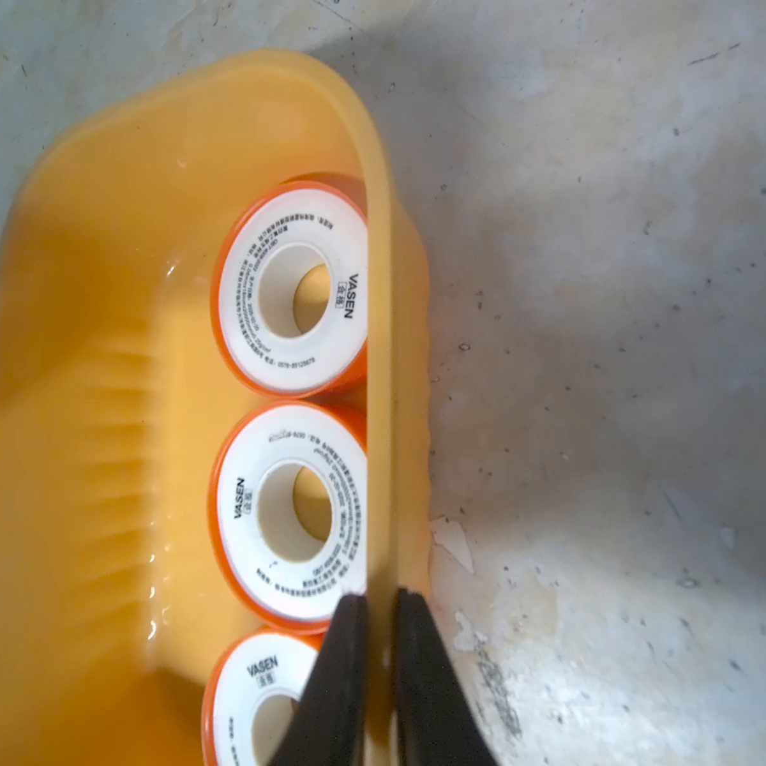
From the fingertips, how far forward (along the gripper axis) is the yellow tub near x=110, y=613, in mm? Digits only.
53
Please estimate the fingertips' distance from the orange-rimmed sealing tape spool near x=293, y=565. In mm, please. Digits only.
40
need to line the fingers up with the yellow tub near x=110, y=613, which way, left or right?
left
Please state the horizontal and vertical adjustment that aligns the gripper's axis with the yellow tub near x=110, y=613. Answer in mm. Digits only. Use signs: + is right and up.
(-107, -73)
